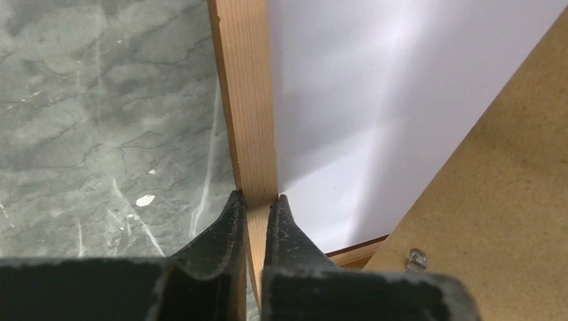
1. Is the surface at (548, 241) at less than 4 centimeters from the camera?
no
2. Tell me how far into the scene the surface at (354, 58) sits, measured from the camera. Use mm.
138 millimeters
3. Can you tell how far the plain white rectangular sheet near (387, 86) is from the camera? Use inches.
5.9 inches
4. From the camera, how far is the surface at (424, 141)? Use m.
0.177 meters
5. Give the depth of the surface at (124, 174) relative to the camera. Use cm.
13.8 centimeters
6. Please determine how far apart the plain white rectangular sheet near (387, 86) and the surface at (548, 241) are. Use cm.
8.2 centimeters
